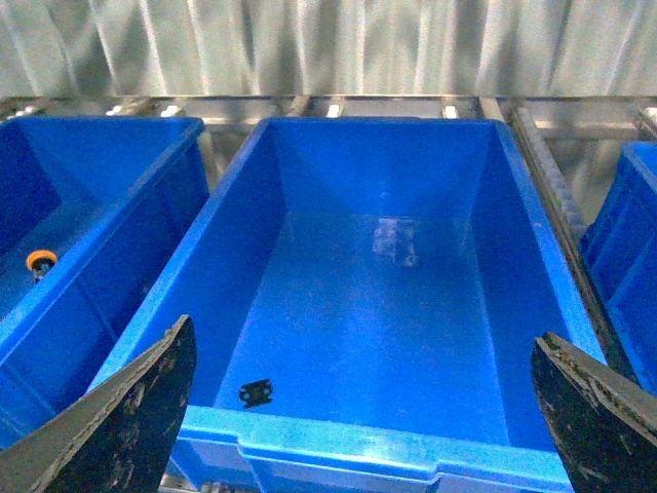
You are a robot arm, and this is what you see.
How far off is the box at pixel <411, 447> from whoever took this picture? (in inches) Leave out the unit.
9.3

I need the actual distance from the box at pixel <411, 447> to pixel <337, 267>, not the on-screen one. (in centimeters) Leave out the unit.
40.5

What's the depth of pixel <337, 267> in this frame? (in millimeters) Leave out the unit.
629

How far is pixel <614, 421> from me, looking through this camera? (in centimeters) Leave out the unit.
7.2

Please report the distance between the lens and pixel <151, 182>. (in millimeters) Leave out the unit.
499

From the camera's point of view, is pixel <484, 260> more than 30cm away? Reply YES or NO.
YES

